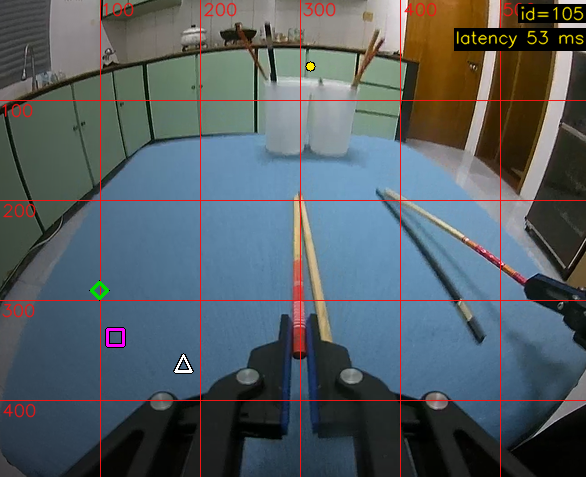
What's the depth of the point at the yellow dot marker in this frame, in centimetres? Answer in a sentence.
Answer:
The point at the yellow dot marker sits about 176.4cm away.
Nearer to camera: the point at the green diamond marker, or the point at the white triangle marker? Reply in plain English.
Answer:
The point at the white triangle marker, by the look of it.
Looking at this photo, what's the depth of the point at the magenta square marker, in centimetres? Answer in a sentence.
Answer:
Its depth is about 17.1cm.
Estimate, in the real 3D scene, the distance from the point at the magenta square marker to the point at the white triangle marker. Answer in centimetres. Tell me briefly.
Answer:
approx 6.5cm
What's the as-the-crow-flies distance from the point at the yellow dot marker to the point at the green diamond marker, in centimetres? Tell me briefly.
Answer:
Somewhere around 206.5cm.
